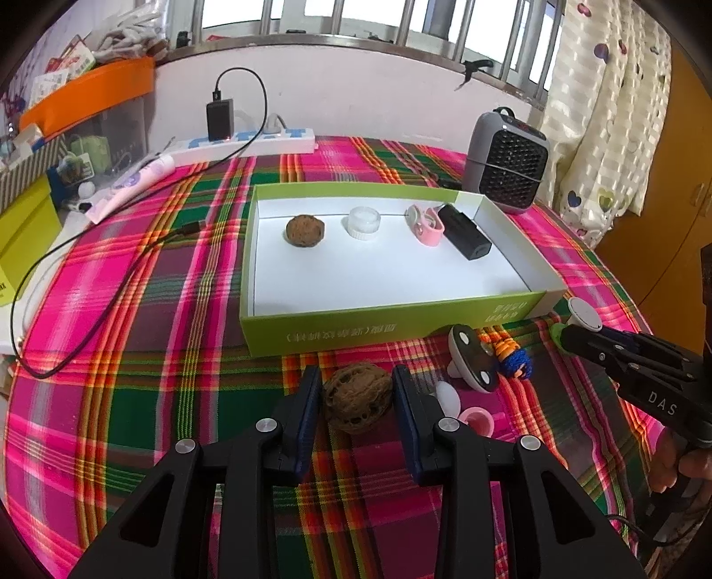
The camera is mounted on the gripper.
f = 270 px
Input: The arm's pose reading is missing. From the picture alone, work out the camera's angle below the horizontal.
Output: 45°
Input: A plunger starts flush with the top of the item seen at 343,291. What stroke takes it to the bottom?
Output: 35 mm
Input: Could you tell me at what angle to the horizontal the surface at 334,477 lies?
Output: 0°
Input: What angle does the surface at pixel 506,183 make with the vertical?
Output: 8°
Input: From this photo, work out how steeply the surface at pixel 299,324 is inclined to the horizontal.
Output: 88°
